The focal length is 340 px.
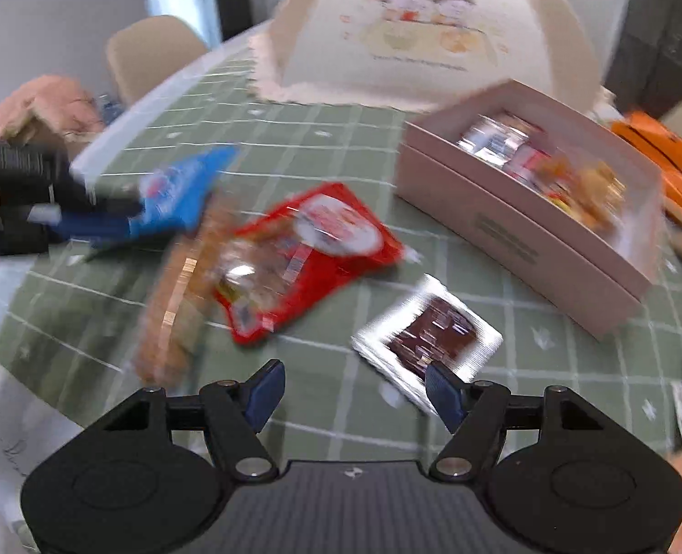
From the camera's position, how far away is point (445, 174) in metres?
0.221

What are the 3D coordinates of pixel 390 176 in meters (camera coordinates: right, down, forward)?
(0.043, -0.089, 0.288)

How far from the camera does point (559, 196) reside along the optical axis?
24.5 cm

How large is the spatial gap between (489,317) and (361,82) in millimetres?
329

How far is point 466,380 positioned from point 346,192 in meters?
0.162

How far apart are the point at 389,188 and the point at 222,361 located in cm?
18.8

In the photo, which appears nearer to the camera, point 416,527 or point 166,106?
point 416,527

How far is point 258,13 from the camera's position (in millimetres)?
3073

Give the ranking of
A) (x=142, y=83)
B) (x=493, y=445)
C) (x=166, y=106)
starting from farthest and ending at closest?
(x=142, y=83) → (x=166, y=106) → (x=493, y=445)

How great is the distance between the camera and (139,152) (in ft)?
1.136

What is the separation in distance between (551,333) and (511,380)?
49mm

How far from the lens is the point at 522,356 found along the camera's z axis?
188 millimetres

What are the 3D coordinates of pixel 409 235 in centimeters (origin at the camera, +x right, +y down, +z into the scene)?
(5.0, -3.1, 24.7)

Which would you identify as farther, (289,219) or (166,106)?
(166,106)

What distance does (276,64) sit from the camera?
47.5 cm

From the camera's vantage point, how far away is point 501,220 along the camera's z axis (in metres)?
0.206

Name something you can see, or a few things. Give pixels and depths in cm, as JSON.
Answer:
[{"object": "green checked cloth", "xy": [304, 416], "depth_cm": 17.3}, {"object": "silver packet", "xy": [428, 338], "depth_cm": 19.7}, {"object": "pink box", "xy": [509, 233], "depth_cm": 20.7}, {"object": "red packet", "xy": [323, 243], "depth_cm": 21.7}]

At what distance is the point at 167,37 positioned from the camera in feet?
2.625
